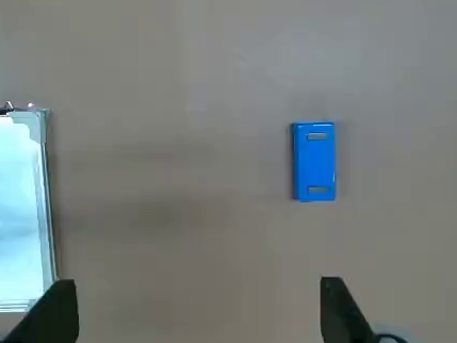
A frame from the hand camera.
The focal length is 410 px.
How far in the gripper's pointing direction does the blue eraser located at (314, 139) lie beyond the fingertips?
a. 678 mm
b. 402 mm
b

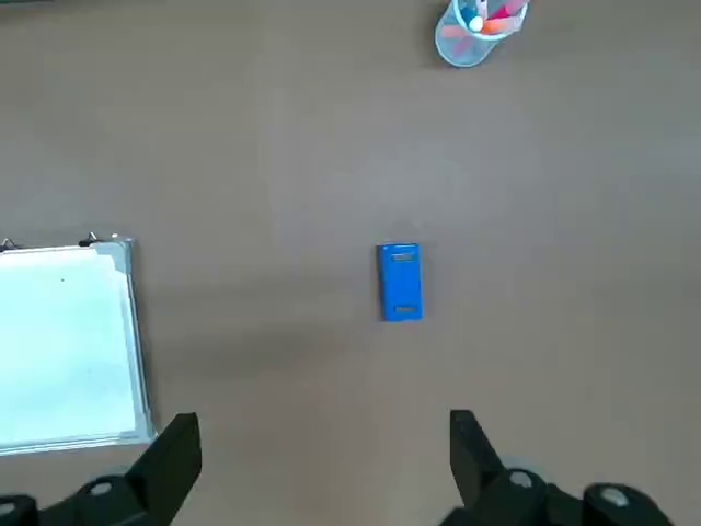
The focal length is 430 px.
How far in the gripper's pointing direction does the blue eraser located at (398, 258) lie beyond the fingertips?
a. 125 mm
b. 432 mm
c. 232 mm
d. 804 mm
b

